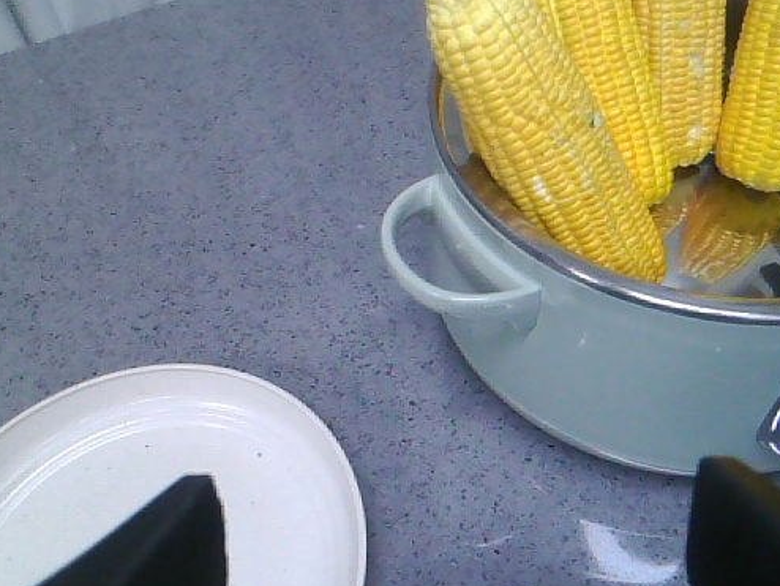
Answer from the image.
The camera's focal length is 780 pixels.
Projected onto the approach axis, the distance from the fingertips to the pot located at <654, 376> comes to 6.2 inches.
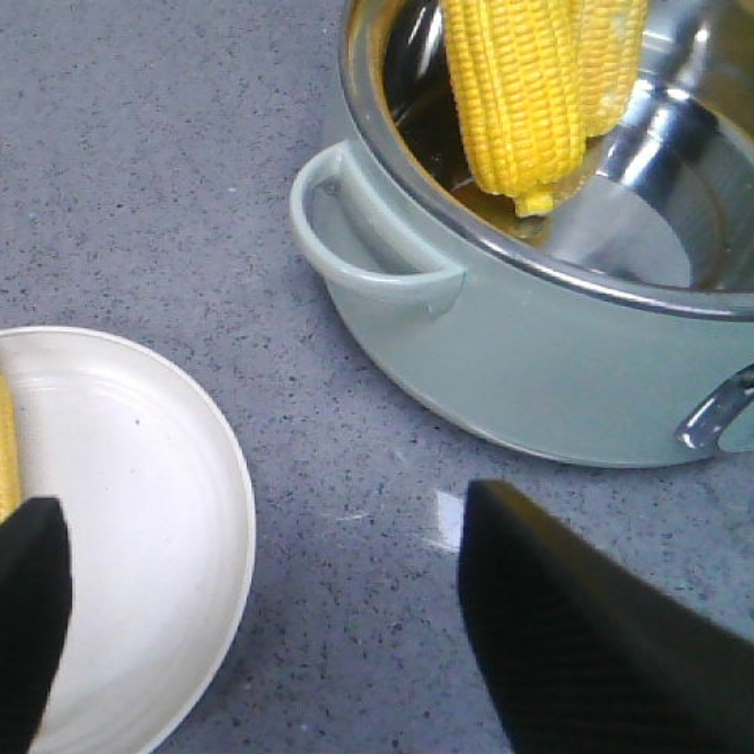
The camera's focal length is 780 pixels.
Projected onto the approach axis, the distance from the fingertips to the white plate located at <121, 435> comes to 8.5 inches.
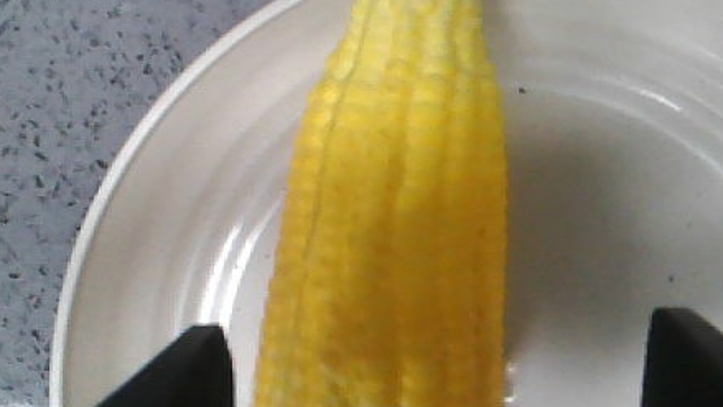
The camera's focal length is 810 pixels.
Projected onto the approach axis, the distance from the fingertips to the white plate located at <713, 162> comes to 2.5 inches.
